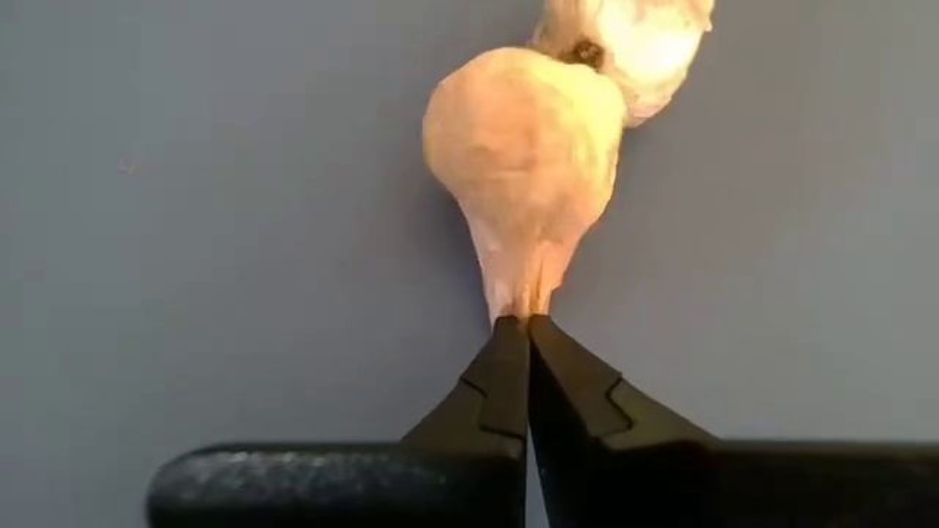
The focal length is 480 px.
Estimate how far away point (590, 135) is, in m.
0.101
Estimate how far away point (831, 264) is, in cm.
12.8
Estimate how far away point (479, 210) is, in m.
0.106
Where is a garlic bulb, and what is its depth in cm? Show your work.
Pixel: (525, 110)
Edge pixels: (490, 317), (536, 52)
Apparent size = √((536 - 490)² + (317 - 52)²) = 269 px
Physical size ≈ 5.9 cm
Distance = focal length · physical size / apparent size = 480 · 5.9 / 269 = 10.5 cm
